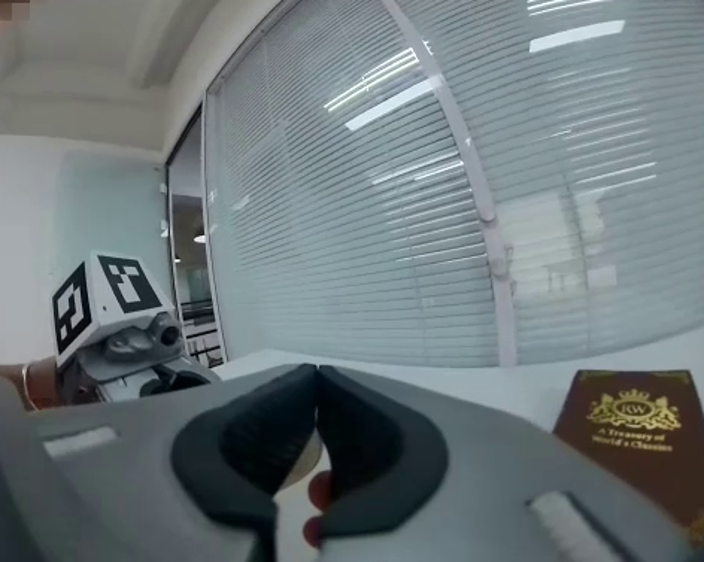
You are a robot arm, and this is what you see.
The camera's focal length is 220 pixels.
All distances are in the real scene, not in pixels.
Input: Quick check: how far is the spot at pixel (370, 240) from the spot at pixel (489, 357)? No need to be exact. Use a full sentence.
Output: The distance separating the spot at pixel (370, 240) and the spot at pixel (489, 357) is roughly 37 cm.
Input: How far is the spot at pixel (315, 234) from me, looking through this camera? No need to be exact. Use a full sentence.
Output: The photo places the spot at pixel (315, 234) at a depth of 63 cm.
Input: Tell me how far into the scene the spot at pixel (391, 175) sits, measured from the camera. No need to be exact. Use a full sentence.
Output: The spot at pixel (391, 175) lies at roughly 49 cm from the camera.
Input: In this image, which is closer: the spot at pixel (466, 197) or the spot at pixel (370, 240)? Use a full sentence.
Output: Between the spot at pixel (370, 240) and the spot at pixel (466, 197), the nearer to the camera turns out to be the spot at pixel (466, 197).
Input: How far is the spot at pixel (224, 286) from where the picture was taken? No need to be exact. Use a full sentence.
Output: The range from the camera to the spot at pixel (224, 286) is 94 cm.
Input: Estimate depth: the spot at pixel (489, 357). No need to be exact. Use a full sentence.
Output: The z-distance from the camera to the spot at pixel (489, 357) is 43 cm.
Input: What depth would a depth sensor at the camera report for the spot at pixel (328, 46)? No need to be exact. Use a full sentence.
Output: The spot at pixel (328, 46) appears at a camera distance of 52 cm.
